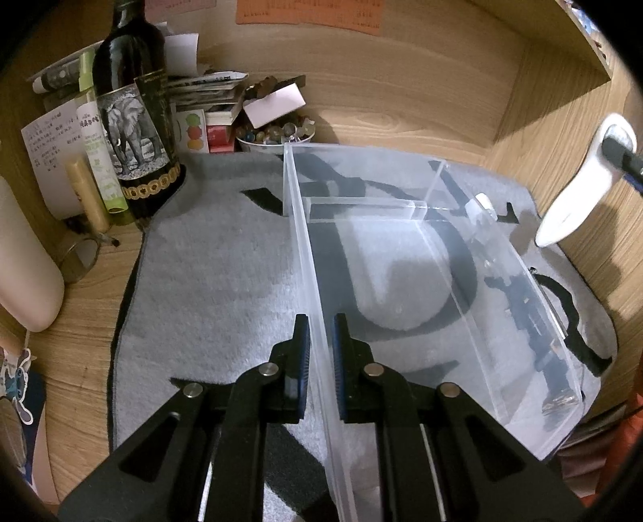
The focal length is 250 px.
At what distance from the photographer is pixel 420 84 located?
0.31 m

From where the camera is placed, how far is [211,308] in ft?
0.55

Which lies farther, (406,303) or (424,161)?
(424,161)

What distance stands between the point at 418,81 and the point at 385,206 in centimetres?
26.7

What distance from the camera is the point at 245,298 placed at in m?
0.18

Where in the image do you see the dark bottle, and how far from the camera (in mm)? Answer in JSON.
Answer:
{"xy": [137, 133], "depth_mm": 138}

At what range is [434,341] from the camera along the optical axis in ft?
0.56

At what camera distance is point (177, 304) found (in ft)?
0.54

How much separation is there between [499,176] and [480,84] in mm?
185

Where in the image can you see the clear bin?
(402,257)

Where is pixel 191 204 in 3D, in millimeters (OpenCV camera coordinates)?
(-133, -57, 221)

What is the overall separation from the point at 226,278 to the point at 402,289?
14.4 centimetres

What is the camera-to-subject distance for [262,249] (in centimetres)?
20.8

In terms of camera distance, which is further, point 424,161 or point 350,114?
point 350,114

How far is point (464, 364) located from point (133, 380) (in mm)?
249

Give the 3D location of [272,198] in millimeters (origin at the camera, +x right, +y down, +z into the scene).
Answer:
(-52, -66, 251)

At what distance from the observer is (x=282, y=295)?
0.18 m

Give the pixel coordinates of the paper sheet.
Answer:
(48, 161)

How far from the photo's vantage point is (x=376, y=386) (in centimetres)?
7.1

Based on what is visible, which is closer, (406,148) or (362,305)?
(362,305)
